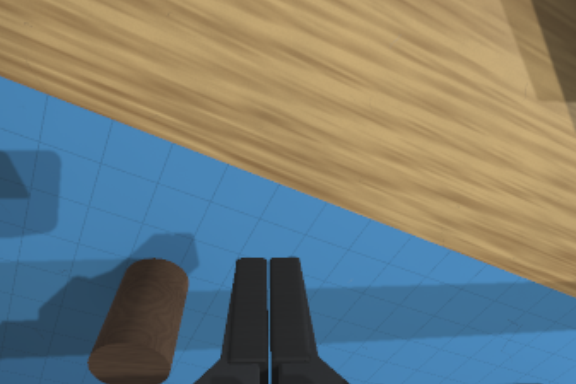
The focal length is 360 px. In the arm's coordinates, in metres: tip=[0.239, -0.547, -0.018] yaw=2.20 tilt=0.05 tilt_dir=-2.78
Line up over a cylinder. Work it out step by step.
Cylinder: pixel (141, 326)
Going straight down, the gripper lands at: (265, 178)
Gap right in the image ≈ -0.058 m
Gap up in the image ≈ -0.052 m
Image right, in the arm's axes = (cos(yaw), sin(yaw)) = (cos(2.20), sin(2.20)) = (-0.589, 0.808)
Image up, in the arm's axes = (-sin(yaw), cos(yaw)) = (-0.808, -0.589)
Move = gap right × image right + gap up × image up = -0.058 × (-0.589, 0.808) + (-0.052) × (-0.808, -0.589) = (0.076, -0.016) m
Goal = tip + move = (0.239, -0.547) + (0.076, -0.016) = (0.315, -0.563) m
Length of the move = √(0.076² + (-0.016)²) = 0.078 m
Lined up already (within 0.02 m)? 0.078 ≥ 0.02, so no
